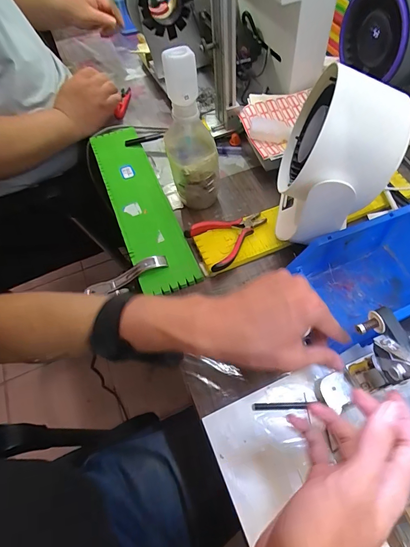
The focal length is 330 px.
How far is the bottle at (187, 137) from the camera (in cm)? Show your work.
Opposite edges: (167, 49), (205, 208)
Physical size across the view ≈ 22.3 cm
Apparent size = √((205 − 167)² + (208 − 49)²) = 163 px
Distance = focal length × physical size / apparent size = 330 × 22.3 / 163 = 45.1 cm
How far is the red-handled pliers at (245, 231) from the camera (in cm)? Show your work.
Opposite edges: (184, 235), (266, 218)
Physical size across the view ≈ 11.9 cm
Apparent size = √((266 − 184)² + (235 − 218)²) = 84 px
Distance = focal length × physical size / apparent size = 330 × 11.9 / 84 = 46.8 cm
